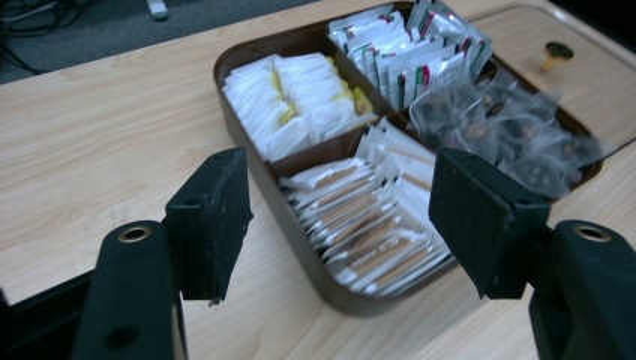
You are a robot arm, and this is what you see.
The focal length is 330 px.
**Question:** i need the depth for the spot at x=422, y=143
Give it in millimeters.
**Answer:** Roughly 259 millimeters.

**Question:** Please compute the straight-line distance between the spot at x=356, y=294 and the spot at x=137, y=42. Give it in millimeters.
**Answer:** Best guess: 1629 millimeters.

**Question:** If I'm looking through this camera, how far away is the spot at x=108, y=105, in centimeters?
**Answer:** The depth is 33 centimeters.

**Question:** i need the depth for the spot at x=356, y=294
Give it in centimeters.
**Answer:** Somewhere near 19 centimeters.

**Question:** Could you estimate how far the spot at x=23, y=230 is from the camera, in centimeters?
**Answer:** The spot at x=23, y=230 sits about 26 centimeters away.

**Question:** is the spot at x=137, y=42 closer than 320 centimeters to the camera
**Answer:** yes

